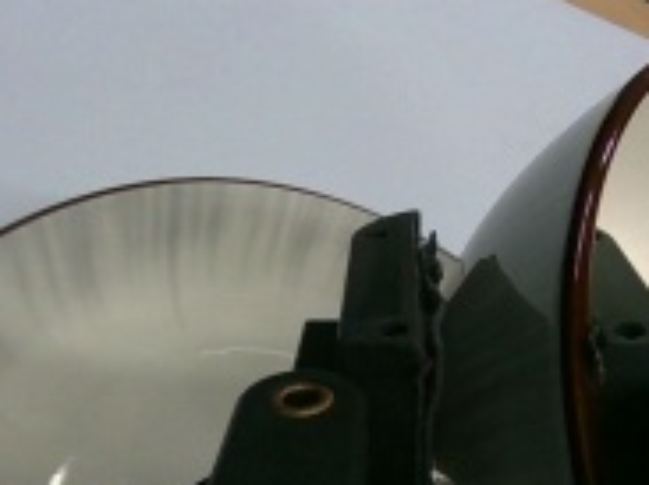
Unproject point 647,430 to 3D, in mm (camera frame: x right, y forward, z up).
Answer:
(33, 75, -19)

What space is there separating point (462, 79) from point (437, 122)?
0.125ft

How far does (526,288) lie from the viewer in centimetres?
8.7

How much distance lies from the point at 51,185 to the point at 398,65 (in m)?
0.155

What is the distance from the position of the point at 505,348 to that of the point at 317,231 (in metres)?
0.116

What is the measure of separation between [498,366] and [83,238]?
0.357 ft

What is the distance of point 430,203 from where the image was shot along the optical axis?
0.882 ft

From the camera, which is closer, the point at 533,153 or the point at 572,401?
the point at 572,401

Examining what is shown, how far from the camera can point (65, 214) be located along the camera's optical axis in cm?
16.4

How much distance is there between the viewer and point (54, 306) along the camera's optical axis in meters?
0.167

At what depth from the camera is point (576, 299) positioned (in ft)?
0.262

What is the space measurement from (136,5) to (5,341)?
14.1 centimetres

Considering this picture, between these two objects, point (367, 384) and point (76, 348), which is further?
point (76, 348)

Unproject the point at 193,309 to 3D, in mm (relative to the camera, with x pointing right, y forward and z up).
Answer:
(-31, 189, -16)

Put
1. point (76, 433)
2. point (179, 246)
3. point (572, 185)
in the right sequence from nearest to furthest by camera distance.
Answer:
point (572, 185) < point (76, 433) < point (179, 246)

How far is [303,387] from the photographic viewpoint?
75 mm

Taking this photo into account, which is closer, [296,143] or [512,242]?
[512,242]

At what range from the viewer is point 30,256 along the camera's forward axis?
160 millimetres

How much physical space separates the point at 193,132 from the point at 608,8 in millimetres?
367

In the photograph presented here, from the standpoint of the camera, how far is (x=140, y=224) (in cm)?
17.7

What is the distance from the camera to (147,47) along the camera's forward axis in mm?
250

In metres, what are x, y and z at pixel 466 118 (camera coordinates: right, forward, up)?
(0.058, 0.310, 0.050)

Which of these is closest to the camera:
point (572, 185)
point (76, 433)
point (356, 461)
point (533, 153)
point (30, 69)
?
point (356, 461)
